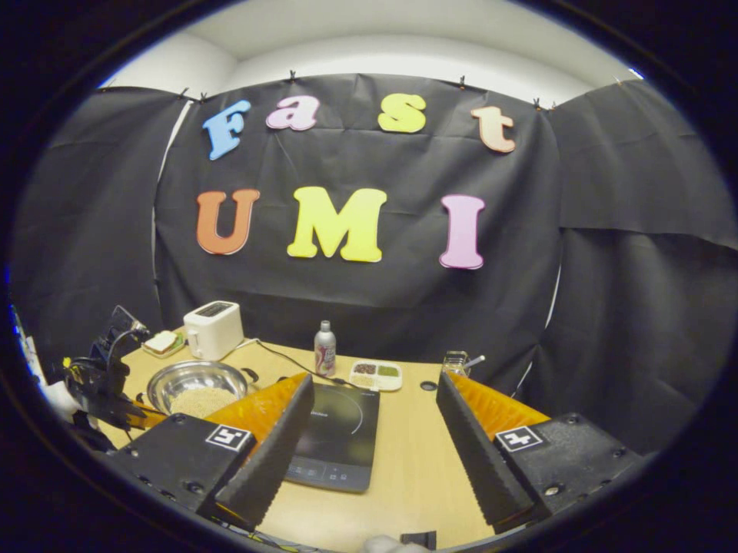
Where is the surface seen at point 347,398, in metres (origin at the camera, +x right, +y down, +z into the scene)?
(-0.056, 0.340, 0.546)

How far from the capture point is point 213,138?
35.74 inches

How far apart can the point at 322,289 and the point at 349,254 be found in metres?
0.183

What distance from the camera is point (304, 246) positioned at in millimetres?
936

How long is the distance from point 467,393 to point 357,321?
2.755 ft

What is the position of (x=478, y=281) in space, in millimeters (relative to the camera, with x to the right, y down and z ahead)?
(420, 20, 891)

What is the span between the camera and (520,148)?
818 mm

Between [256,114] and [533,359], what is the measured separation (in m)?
1.875

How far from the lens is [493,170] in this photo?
0.854 metres

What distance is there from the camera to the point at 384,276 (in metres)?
0.920

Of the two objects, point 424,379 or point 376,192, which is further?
point 376,192

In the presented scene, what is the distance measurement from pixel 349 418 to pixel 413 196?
2.827 feet

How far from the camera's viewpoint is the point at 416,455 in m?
0.388

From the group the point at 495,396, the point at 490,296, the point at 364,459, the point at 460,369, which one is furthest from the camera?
the point at 490,296

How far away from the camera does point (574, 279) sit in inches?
28.45

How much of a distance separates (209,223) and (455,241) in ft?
3.426

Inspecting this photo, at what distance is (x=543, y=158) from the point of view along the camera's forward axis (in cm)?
80.2

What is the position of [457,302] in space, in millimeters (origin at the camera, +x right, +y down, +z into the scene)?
(339, 111, 904)

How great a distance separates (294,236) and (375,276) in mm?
366

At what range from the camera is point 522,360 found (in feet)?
2.952

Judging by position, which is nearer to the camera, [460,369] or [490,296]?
[460,369]

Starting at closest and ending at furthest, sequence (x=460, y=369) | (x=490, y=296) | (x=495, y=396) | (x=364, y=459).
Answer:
(x=495, y=396) < (x=364, y=459) < (x=460, y=369) < (x=490, y=296)

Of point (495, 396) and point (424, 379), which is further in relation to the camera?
point (424, 379)
